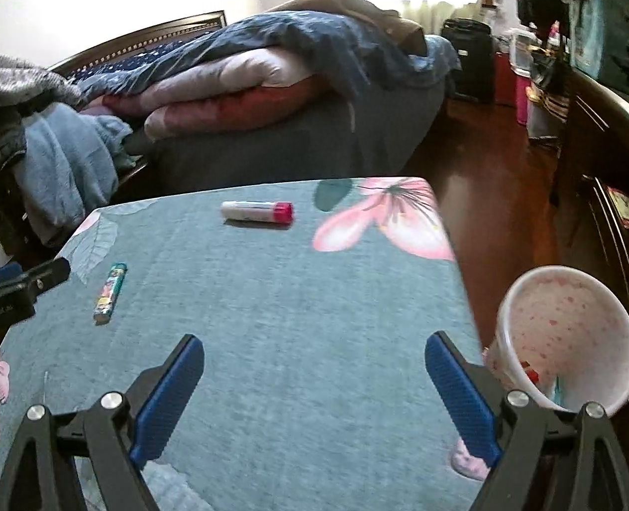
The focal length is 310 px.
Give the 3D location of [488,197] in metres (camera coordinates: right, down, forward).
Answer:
(0.769, -0.254, 1.182)

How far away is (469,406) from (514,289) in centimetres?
31.3

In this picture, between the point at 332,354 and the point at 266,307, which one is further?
the point at 266,307

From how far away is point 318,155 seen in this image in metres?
0.587

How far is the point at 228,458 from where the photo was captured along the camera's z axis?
6.38 inches

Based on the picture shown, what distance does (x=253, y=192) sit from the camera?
0.398m

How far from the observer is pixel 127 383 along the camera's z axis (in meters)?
0.208

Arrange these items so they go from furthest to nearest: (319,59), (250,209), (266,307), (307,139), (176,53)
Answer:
(176,53) > (307,139) > (319,59) > (250,209) > (266,307)

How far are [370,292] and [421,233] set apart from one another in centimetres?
9.3

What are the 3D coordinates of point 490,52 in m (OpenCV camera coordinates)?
(1.460, -1.679, 1.801)

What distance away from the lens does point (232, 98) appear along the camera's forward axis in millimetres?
570

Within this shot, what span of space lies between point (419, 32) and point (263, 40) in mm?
556

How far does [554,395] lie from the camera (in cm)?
36.3

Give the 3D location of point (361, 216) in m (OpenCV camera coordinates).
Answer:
(0.050, -0.042, 0.327)

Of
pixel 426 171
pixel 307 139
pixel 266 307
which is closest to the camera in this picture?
pixel 266 307

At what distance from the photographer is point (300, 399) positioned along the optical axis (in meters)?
0.189

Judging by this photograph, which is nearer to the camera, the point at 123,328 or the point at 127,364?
the point at 127,364

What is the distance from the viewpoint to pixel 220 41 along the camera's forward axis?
52.8 cm

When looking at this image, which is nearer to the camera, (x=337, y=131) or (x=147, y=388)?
(x=147, y=388)

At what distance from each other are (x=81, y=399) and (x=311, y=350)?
8.68 inches

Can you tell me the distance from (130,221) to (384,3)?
3048mm

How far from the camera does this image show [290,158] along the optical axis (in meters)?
0.595

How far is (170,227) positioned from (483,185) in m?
1.354
